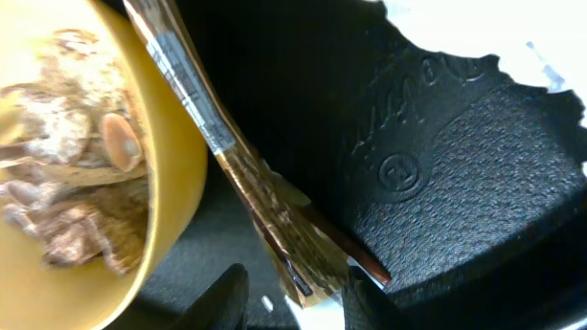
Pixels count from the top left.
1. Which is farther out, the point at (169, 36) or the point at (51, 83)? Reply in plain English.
Of the two, the point at (169, 36) and the point at (51, 83), the farther is the point at (51, 83).
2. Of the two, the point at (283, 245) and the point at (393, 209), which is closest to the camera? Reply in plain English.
Of the point at (283, 245) and the point at (393, 209), nearest the camera position is the point at (283, 245).
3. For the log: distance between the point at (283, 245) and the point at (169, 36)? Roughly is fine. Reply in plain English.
The actual distance between the point at (283, 245) and the point at (169, 36) is close to 63 millimeters.
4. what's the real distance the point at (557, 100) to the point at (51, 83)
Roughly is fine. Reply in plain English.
As the crow flies, the point at (557, 100) to the point at (51, 83) is 175 millimeters.
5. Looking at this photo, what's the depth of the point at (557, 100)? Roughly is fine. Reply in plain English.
Relative to the camera, the point at (557, 100) sits at a depth of 93 millimeters.
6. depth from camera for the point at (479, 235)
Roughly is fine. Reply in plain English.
The camera sees the point at (479, 235) at a depth of 105 millimeters.
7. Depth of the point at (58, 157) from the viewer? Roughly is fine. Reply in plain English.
The camera is separated from the point at (58, 157) by 112 millimeters.
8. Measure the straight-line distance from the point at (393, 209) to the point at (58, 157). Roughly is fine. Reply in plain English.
Measured in 3D, the distance from the point at (393, 209) to the point at (58, 157) is 122 millimeters.
